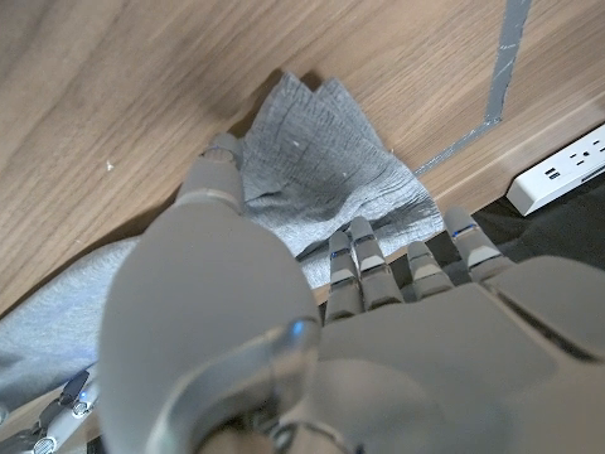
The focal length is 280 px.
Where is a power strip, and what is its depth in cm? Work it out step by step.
Position in the image: (576, 164)
Endpoints: (561, 149), (582, 183)
Size in the image = √((582 − 561)² + (183 − 149)²) = 40 px
True size ≈ 5.7 cm
Depth = focal length × true size / size in the image = 280 × 5.7 / 40 = 39.9 cm
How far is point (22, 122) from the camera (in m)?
0.122
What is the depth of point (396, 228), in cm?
25.5
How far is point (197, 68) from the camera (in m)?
0.132
